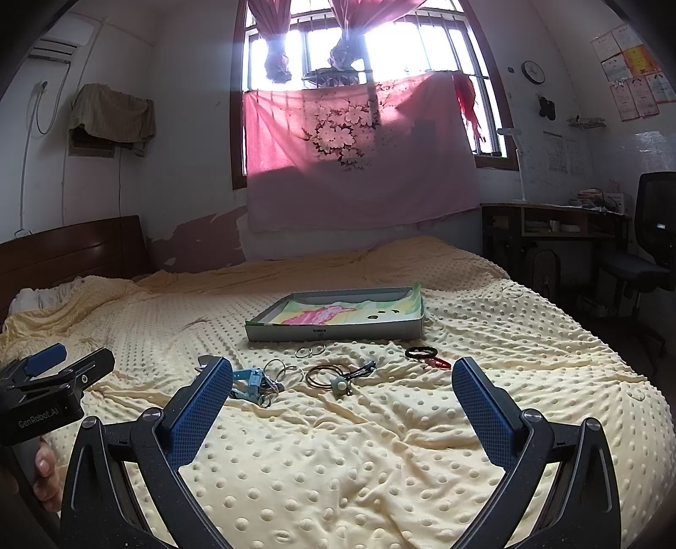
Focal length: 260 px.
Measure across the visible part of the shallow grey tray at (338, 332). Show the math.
Real size ≈ 36.2 cm
Opposite edges: (245, 322), (423, 311)
Size in the image = √((423 - 245)² + (322 - 311)²) = 178 px
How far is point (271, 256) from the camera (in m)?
1.524
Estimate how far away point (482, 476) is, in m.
0.156
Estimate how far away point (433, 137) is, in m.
1.219
